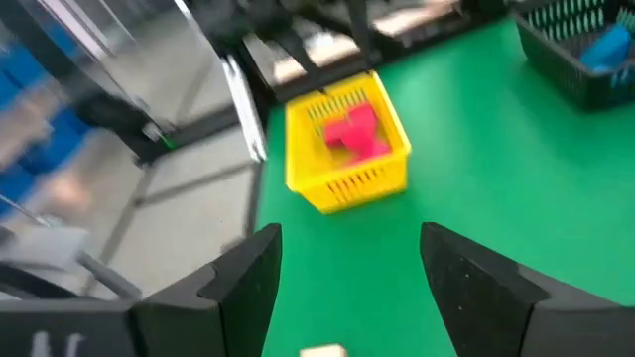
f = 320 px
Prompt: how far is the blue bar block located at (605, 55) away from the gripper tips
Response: Distance is 348 mm.

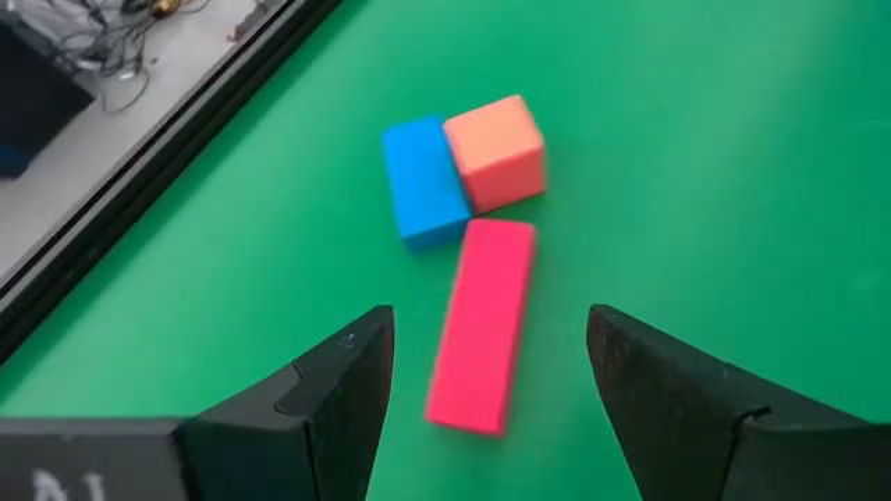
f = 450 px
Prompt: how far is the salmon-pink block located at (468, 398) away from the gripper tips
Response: Distance is 45 mm.

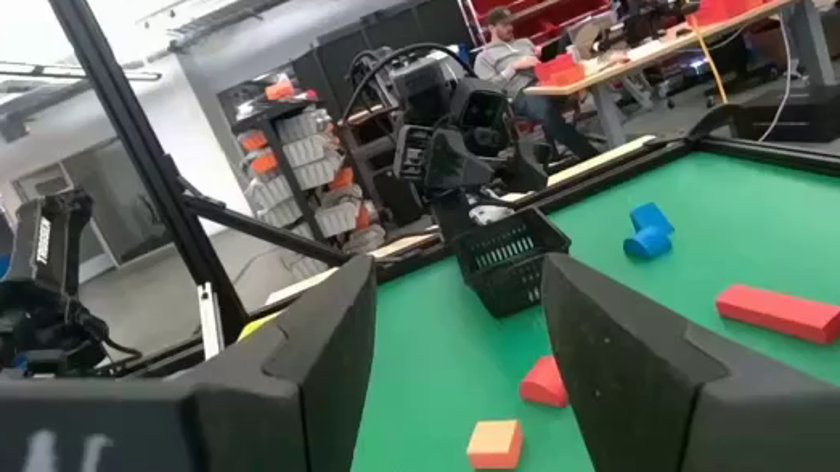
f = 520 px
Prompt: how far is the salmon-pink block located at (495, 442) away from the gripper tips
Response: Distance is 280 mm.

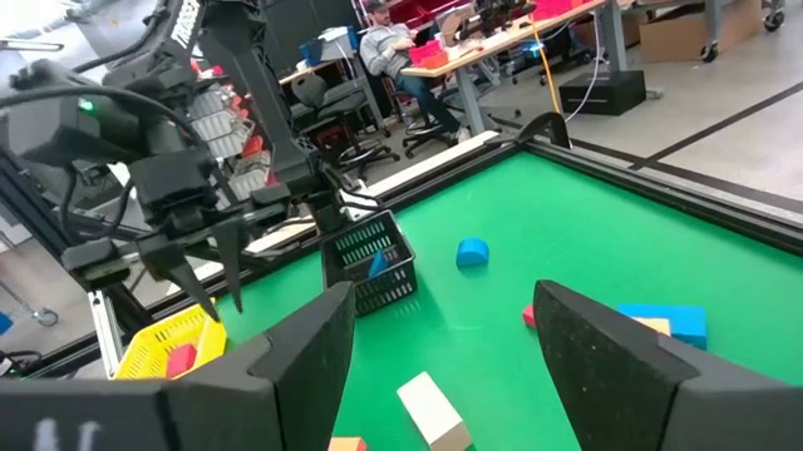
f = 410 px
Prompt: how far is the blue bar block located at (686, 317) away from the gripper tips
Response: Distance is 279 mm.

